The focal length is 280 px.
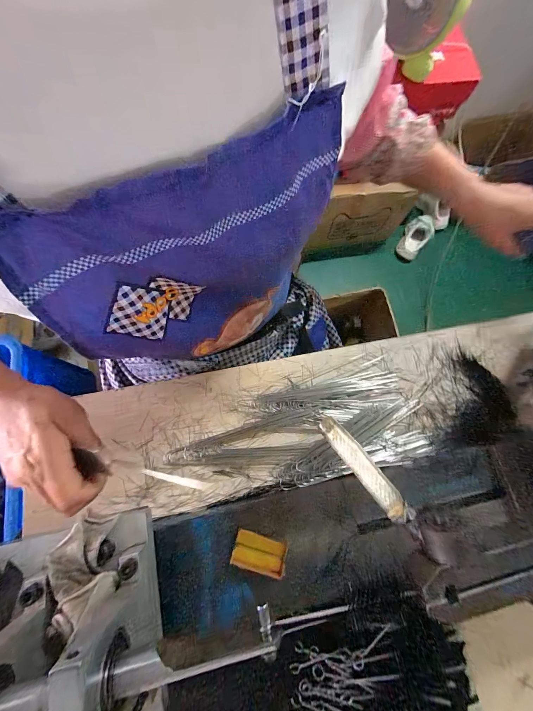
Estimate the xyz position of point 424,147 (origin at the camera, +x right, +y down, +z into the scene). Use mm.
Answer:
(204, -270, 359)

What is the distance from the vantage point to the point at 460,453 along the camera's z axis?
0.347m

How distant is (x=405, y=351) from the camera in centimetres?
39.7

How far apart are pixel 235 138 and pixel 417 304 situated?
1287 millimetres

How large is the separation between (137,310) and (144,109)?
12.1 cm

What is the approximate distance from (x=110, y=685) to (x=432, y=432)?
0.379 meters

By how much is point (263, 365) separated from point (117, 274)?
22.6cm

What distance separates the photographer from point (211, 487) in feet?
1.083

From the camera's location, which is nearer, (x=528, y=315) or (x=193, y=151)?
(x=193, y=151)

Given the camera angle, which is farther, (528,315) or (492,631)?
(528,315)

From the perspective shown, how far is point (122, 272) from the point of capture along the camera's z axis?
18.8cm

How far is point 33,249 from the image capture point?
6.09 inches

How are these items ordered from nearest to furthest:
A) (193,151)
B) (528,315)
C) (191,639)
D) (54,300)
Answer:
1. (193,151)
2. (54,300)
3. (191,639)
4. (528,315)

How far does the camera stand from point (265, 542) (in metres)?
0.277

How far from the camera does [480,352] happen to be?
0.401 metres

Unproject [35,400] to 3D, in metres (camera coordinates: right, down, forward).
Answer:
(-0.199, 0.039, 0.238)

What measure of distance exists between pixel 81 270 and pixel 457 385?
1.466 feet

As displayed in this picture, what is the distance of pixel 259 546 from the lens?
0.902 feet

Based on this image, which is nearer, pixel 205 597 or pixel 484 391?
pixel 205 597

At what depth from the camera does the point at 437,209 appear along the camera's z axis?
1.244 meters

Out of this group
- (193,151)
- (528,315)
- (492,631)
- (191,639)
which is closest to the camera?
(193,151)

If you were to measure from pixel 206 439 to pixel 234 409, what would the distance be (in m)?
0.050

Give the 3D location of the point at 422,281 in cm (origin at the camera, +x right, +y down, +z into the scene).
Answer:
(69.2, -32.6, 122.6)
